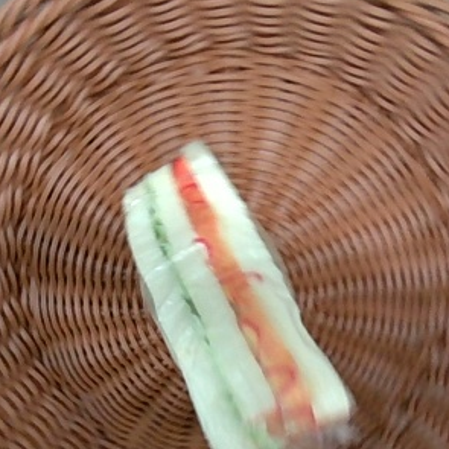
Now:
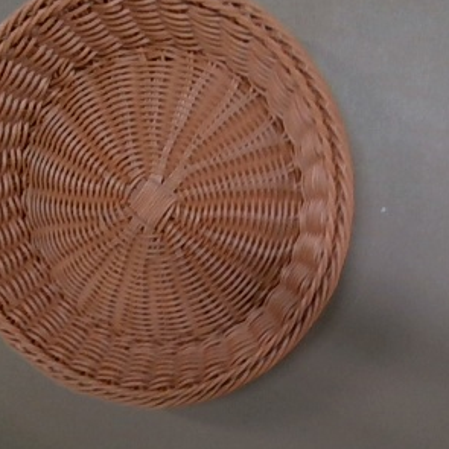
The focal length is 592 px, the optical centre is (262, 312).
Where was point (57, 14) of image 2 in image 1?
[70, 11]
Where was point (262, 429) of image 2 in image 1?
out of view
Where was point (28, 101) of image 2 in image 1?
[20, 154]
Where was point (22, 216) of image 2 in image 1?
[24, 326]
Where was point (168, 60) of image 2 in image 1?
[240, 70]
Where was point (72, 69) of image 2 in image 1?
[85, 98]
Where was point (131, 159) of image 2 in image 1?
hidden
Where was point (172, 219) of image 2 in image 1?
hidden
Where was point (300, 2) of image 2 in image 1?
out of view
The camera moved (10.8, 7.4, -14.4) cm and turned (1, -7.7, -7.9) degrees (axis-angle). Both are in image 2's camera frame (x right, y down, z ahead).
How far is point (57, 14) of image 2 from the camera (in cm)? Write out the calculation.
Match in image 1: (70, 11)
Lens distortion: small
With the camera's turn undone = (70, 11) rotated by (-1, 7.7, 7.9) degrees = (196, 15)
Shift in x = 196 − 57 = 139 px
Pixels from centre = 196 − 262 = -66 px
Depth = (focal length × move right − pixels from centre × move ahead) ÷ shift = (592 × 10.8 − (-66) × (-14.4)) ÷ 139 = (6393.6 − 950.4) ÷ 139 = 5443.2 ÷ 139 = 39.2 cm
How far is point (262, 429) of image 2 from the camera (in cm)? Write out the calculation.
Match in image 1: out of view, so can't triangulate
Estimated depth ≈ 47.9 cm
